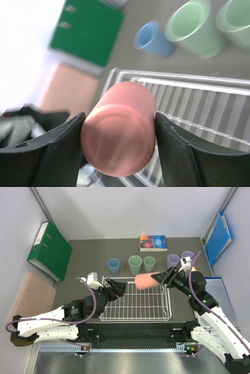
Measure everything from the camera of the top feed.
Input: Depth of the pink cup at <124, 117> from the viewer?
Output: 0.115 m
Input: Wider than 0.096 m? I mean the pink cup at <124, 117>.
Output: no
